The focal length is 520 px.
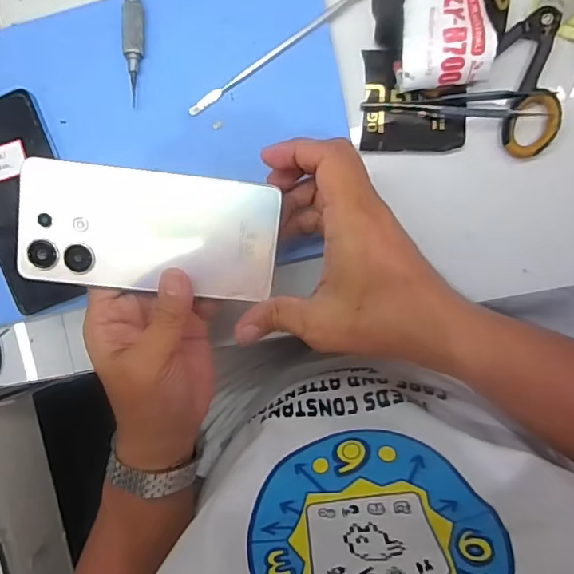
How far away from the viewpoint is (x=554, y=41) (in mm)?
388

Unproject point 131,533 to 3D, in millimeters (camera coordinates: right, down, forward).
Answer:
(-112, 177, 353)

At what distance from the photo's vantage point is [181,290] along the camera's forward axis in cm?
31.8

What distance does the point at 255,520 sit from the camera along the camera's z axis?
0.327 metres

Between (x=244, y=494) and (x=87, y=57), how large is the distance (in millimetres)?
346

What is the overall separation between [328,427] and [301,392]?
0.041 metres

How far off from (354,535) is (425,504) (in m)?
0.052

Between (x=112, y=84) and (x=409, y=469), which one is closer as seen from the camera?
(x=409, y=469)

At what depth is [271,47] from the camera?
391mm

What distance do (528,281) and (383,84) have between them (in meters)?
0.183

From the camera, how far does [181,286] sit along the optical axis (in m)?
0.317

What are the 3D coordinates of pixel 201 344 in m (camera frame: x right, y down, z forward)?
(-0.059, 0.040, 0.349)

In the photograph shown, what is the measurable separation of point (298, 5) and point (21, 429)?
45.8 cm

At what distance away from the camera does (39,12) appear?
40.2 centimetres

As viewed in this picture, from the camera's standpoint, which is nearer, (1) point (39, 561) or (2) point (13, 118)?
(2) point (13, 118)

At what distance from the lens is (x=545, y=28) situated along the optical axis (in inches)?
14.97

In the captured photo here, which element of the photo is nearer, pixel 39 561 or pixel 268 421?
pixel 268 421

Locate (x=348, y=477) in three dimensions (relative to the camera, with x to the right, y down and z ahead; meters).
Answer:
(0.041, 0.131, 0.351)

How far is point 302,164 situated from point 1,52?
0.894 ft

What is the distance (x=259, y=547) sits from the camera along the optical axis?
306mm

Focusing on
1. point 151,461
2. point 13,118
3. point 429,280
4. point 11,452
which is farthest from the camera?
point 11,452

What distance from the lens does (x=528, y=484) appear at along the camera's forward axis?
322 mm

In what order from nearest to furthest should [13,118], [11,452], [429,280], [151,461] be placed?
[429,280] < [151,461] < [13,118] < [11,452]
